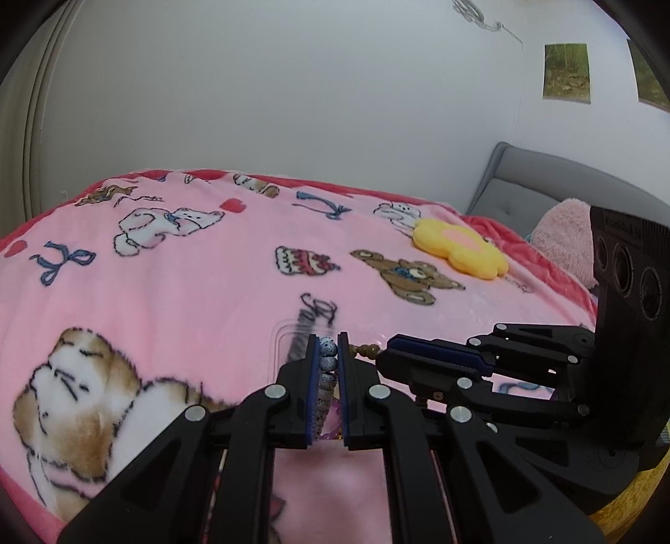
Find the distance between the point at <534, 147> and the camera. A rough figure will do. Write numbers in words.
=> One hundred eleven centimetres
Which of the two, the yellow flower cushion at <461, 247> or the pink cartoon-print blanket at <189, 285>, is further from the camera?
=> The yellow flower cushion
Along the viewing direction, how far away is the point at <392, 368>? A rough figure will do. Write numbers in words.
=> Thirteen centimetres
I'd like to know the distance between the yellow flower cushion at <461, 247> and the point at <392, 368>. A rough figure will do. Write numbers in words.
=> Fifty-nine centimetres
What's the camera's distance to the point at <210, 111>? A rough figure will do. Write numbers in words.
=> Ninety-five centimetres
